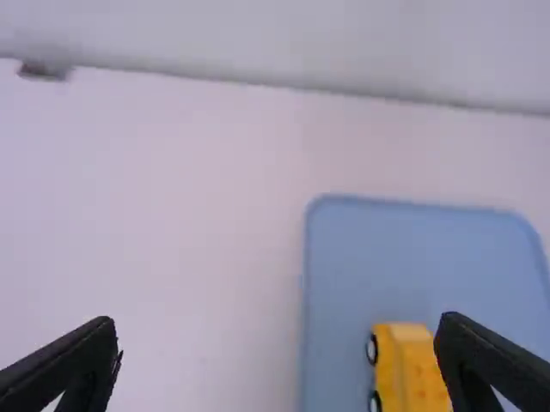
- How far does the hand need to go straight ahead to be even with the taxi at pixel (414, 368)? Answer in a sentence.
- Moving straight along its axis, the tool tip reaches the level of the taxi at pixel (414, 368) after 11.6 cm.
